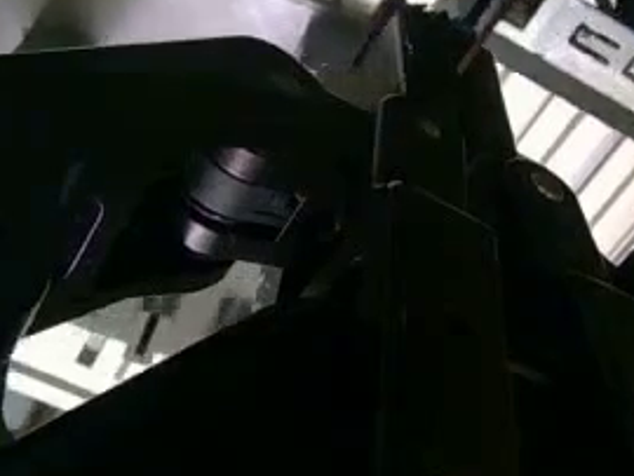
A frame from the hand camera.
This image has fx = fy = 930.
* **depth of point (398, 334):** 8cm.
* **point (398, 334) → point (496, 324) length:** 1cm.
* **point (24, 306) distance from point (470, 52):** 9cm.
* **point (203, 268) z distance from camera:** 11cm.
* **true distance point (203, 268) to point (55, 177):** 3cm.
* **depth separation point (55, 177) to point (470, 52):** 6cm.
